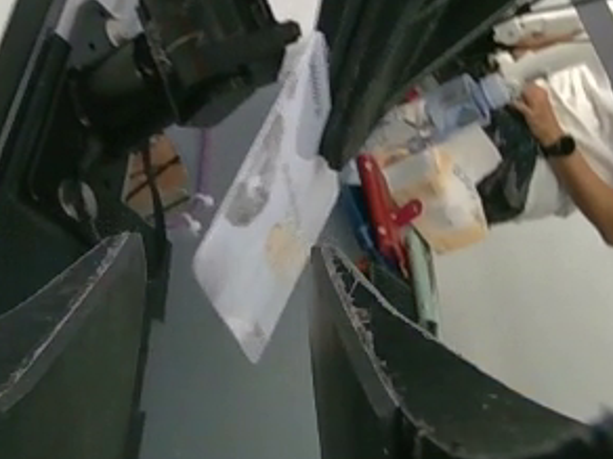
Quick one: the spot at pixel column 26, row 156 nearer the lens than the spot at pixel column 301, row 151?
no
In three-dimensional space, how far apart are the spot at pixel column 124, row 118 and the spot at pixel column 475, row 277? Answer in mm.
roughly 2313 mm
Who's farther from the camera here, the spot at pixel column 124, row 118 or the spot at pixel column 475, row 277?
the spot at pixel column 475, row 277
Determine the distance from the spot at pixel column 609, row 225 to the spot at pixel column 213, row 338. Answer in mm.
roughly 1418 mm
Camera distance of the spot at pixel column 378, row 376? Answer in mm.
roughly 89 mm
